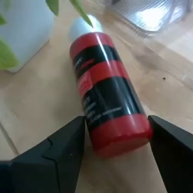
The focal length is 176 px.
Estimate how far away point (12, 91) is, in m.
0.134
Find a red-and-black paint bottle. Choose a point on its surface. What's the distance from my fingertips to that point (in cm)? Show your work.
Where the fingertips would meet: pixel (120, 125), depth ~ 10.9 cm
Red-and-black paint bottle: pixel (107, 91), depth ~ 9.6 cm
Forward = object depth - fingertip depth = 9.6 - 10.9 = -1.3 cm
Right of the fingertips ~ -0.8 cm
Down from the fingertips ~ -2.1 cm
Distance = sqrt(forward**2 + right**2 + down**2) = sqrt((-1.3)**2 + (-0.8)**2 + (-2.1)**2) = 2.6 cm
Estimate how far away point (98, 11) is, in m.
0.182
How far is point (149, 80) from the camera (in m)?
0.138
